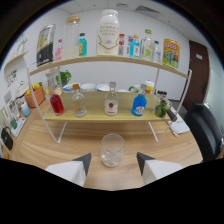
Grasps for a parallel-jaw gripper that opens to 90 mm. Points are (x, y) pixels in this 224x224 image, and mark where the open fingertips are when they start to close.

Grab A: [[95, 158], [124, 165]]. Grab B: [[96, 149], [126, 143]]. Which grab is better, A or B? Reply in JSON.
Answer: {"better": "B", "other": "misses"}

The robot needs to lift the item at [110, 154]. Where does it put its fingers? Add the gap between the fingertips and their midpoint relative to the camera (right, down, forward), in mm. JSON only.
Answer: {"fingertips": [[97, 145], [127, 148]], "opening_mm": 83, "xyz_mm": [1, 98, 233]}

